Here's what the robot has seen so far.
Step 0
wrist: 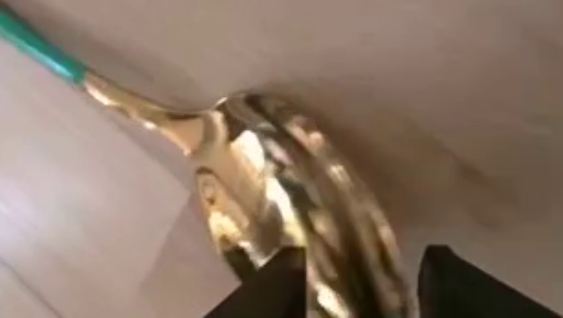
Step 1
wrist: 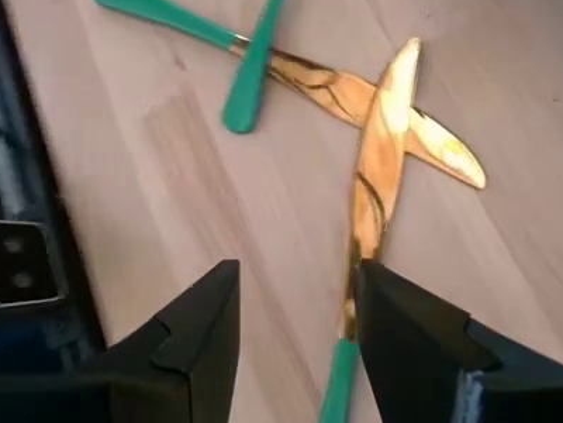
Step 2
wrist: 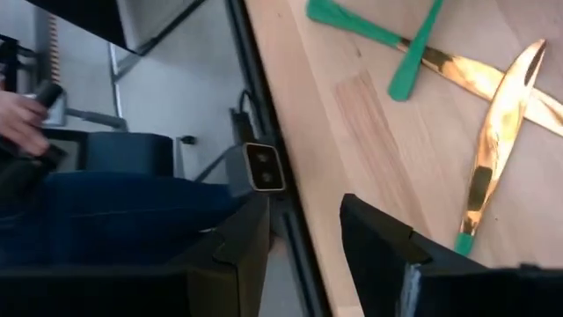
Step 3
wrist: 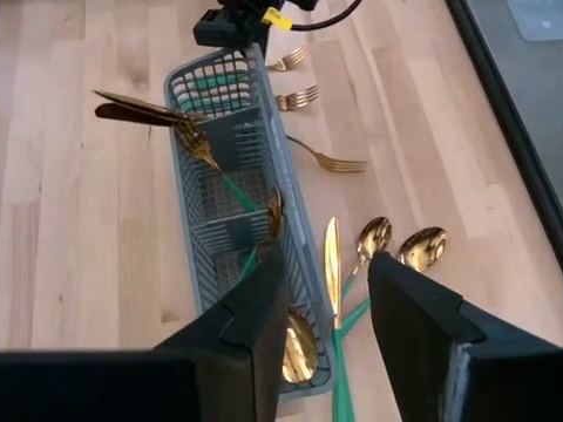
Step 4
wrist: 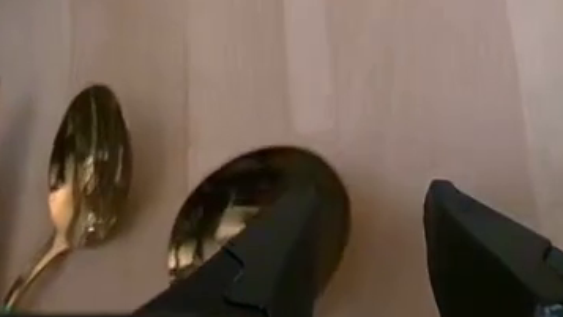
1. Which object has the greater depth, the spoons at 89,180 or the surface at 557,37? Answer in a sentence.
The spoons at 89,180 lie farther out.
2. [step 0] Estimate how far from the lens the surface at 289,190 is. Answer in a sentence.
Its depth is about 116 mm.
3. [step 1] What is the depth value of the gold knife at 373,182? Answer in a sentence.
It's roughly 201 mm from the lens.
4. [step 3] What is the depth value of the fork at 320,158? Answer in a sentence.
I'd estimate 497 mm.
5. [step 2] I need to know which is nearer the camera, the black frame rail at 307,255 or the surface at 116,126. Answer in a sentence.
The black frame rail at 307,255 is closer to the camera.
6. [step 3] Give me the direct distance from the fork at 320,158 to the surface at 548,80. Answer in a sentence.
My estimate is 1649 mm.
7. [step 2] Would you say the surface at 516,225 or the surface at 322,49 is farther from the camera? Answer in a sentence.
That would be the surface at 322,49.
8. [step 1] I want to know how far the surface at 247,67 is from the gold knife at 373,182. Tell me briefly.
Roughly 83 mm in a straight line.
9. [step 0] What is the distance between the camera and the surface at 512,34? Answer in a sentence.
I'd estimate 103 mm.
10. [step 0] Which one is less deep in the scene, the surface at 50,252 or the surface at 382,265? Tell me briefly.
The surface at 382,265, by the look of it.
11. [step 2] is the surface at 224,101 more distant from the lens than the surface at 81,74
no
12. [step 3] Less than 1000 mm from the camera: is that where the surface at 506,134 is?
yes
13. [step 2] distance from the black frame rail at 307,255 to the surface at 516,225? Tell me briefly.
Best guess: 153 mm.
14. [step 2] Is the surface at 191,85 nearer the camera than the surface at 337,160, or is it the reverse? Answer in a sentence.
That's the surface at 337,160.
